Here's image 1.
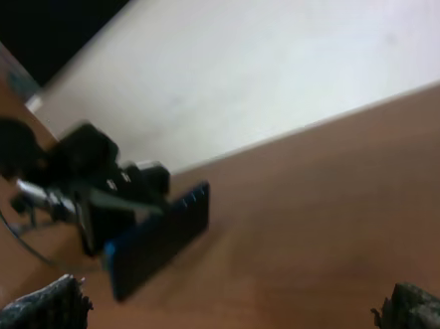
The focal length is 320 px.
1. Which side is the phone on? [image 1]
Left
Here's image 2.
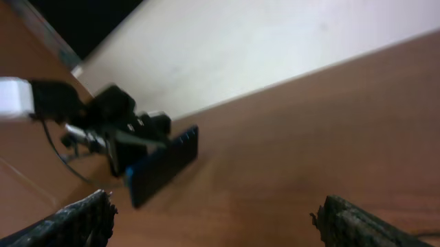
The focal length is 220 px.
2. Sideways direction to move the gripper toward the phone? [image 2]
Left
